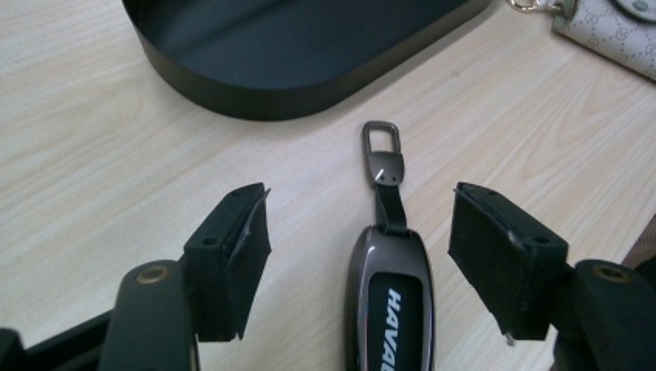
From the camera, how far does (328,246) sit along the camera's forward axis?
17.0 centimetres

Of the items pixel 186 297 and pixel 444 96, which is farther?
pixel 444 96

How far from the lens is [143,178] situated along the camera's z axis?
0.549 ft

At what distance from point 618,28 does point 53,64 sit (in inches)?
14.52

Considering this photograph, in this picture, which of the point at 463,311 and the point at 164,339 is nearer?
the point at 164,339

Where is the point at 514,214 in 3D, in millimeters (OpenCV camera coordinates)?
(46, 7, 82)

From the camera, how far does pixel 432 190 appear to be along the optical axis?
19.1 centimetres

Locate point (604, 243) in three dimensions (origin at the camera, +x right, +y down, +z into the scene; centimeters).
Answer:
(16.2, 3.4, 19.6)

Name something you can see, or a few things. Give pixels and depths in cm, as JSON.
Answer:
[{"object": "tray wall", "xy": [294, 101], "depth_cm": 17.7}, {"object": "fob", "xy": [389, 289], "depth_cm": 15.0}]

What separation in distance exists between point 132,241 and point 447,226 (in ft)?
0.53

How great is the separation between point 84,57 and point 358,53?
0.16 metres

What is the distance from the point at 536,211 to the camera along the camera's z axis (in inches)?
7.76

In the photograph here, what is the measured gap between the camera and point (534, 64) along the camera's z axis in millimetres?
245

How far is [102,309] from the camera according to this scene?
0.473 ft

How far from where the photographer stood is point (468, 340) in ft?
0.54

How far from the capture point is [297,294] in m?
0.16

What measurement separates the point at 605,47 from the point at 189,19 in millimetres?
296
